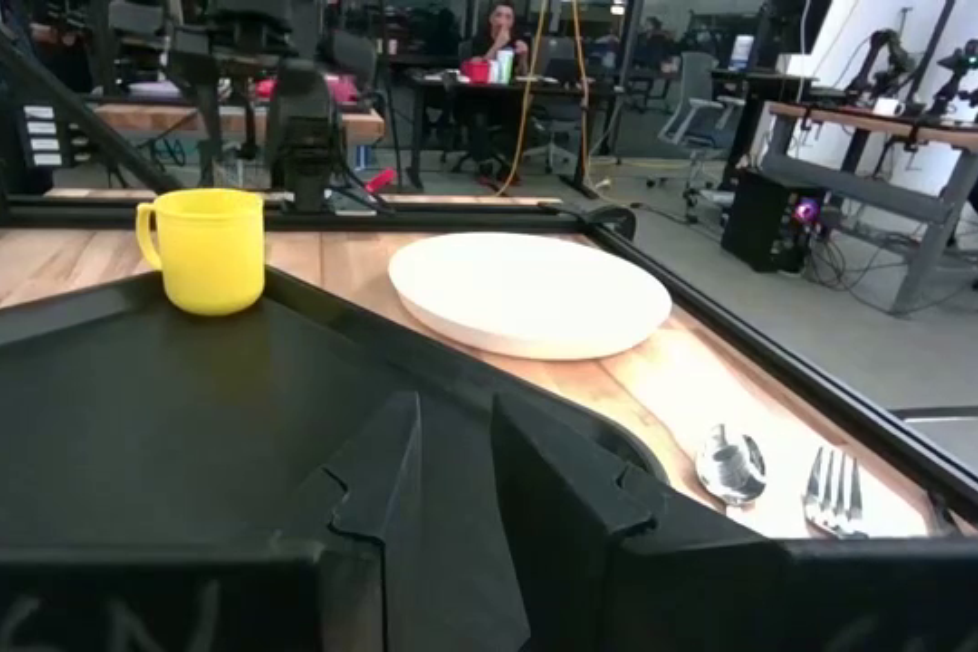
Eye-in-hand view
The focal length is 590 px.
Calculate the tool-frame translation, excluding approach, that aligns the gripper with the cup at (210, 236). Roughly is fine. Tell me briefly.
You'd move 17cm to the left and 4cm down.
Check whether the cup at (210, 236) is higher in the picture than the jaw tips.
Yes.
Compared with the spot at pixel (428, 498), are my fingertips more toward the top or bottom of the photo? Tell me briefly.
The fingertips are nearer the top of the photo than the spot at pixel (428, 498).
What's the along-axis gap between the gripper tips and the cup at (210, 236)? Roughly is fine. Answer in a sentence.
In the gripper's forward direction, the gap from the tips to the cup at (210, 236) measures 37cm.
